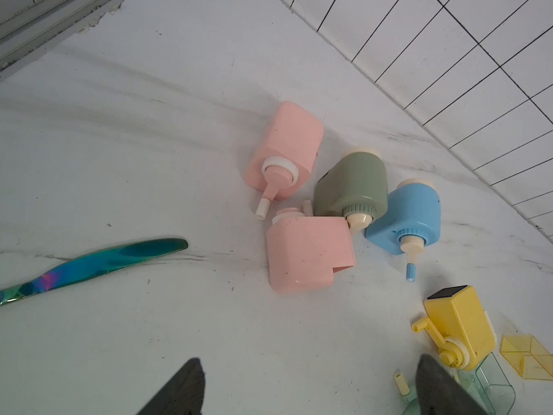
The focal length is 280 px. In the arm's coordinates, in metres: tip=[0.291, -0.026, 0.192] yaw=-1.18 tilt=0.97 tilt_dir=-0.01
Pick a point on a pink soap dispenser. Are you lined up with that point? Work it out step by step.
Pink soap dispenser: at (278, 172)
Going straight down, the gripper lands at: (197, 348)
Offset right in the picture ≈ 0.039 m
Offset up in the picture ≈ 0.137 m
Picture right, in the arm's axes = (cos(yaw), sin(yaw)) = (cos(-1.18), sin(-1.18)) = (0.381, -0.925)
Picture up, in the arm's axes = (-sin(yaw), cos(yaw)) = (0.925, 0.381)
Move = offset right × picture right + offset up × picture up = 0.039 × (0.381, -0.925) + 0.137 × (0.925, 0.381) = (0.142, 0.016) m
New position = tip + move = (0.291, -0.026) + (0.142, 0.016) = (0.433, -0.010) m
Length of the move = √(0.142² + 0.016²) = 0.143 m
Lined up (within 0.02 m)? 0.143 ≥ 0.02, so no
